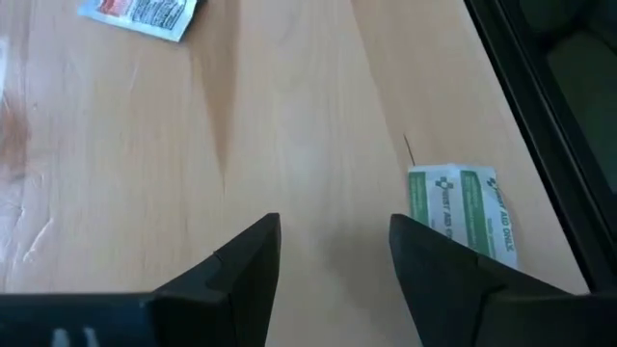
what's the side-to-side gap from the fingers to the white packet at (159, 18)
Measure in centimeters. Approximately 8.6 centimeters left.
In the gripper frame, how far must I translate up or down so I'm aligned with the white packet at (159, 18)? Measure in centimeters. Move 7.7 centimeters up.
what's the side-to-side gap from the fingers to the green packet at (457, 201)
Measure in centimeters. Approximately 4.5 centimeters right.
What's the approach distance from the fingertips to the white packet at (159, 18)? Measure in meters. 0.075 meters more.
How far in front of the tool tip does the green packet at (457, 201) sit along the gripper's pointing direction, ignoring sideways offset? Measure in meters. Looks like 0.011 meters.
